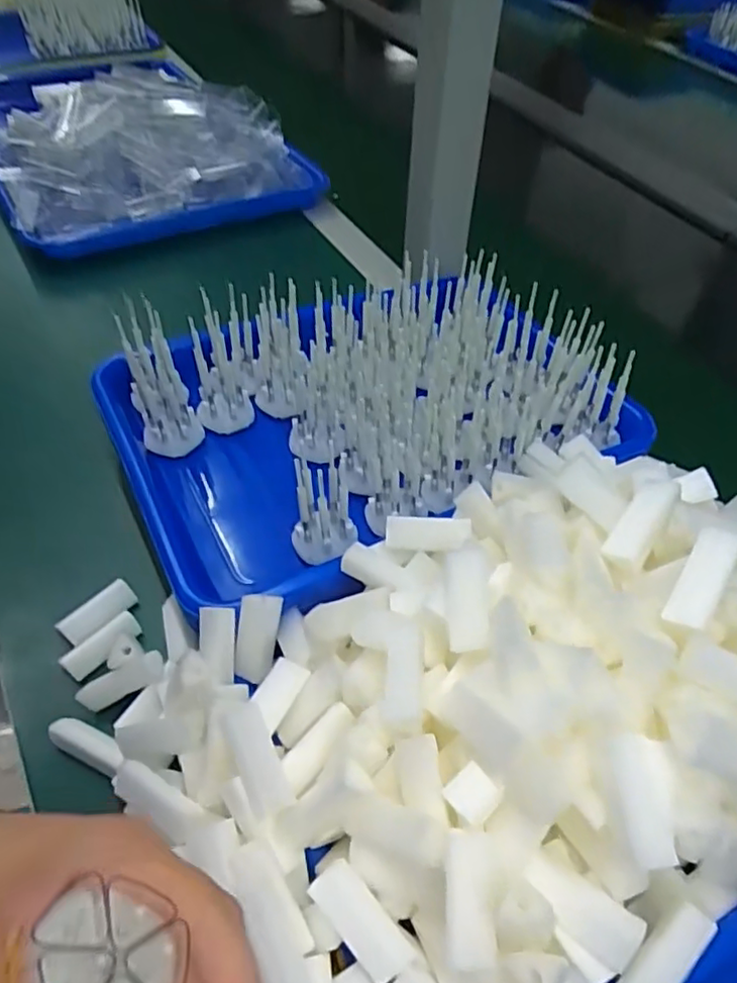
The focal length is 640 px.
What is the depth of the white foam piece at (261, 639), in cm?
33.9
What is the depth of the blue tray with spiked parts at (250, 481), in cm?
44.1
